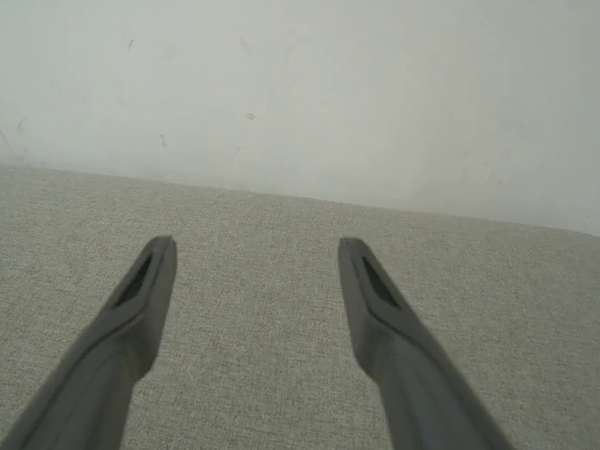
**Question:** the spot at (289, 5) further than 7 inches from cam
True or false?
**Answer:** true

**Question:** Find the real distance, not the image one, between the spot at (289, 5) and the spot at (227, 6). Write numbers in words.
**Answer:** three inches

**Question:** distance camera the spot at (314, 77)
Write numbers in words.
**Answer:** nineteen inches

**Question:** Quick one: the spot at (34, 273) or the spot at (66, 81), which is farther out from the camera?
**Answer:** the spot at (66, 81)

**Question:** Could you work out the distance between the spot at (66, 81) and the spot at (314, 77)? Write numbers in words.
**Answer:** thirteen inches

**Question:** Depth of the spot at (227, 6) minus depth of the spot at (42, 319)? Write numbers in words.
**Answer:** seven inches

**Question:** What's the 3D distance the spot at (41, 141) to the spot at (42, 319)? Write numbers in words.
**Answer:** seventeen inches

